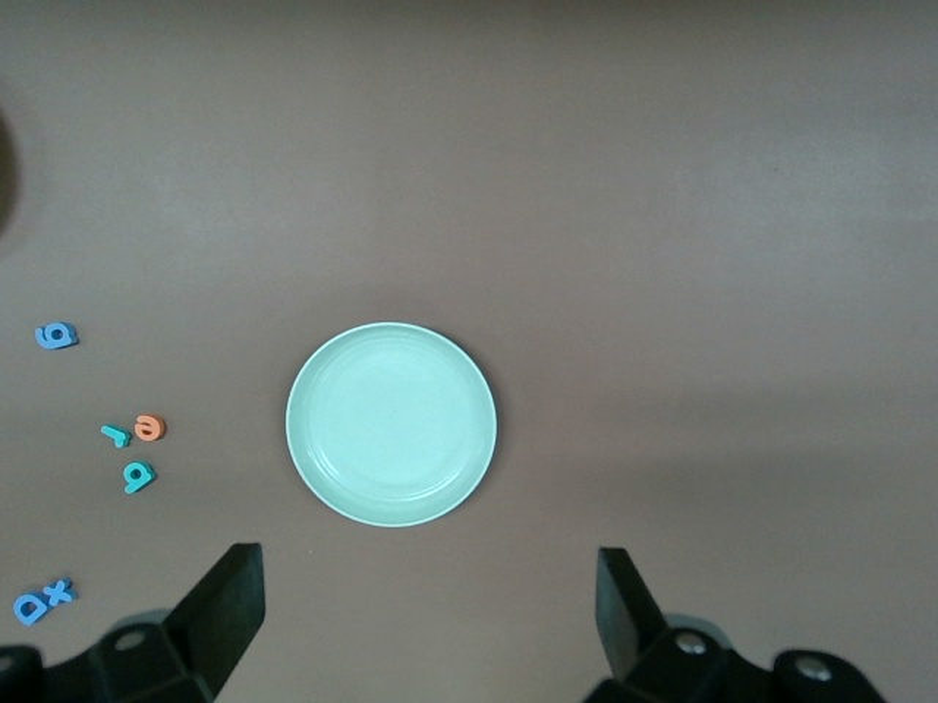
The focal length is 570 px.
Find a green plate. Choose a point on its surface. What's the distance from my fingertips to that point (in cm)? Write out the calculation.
Where the fingertips would meet: at (435, 560), depth: about 16.4 cm
Green plate: at (392, 425), depth: about 55.6 cm
Ahead = object depth - fingertip depth = 55.6 - 16.4 = 39.2 cm
Right of the fingertips: about -6.8 cm
Down from the fingertips: about 1.0 cm
Distance = sqrt(ahead^2 + right^2 + down^2) = sqrt(39.2^2 + (-6.8)^2 + 1.0^2) = 39.8 cm
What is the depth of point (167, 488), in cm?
57.4
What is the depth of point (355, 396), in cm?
55.3
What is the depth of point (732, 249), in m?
0.54
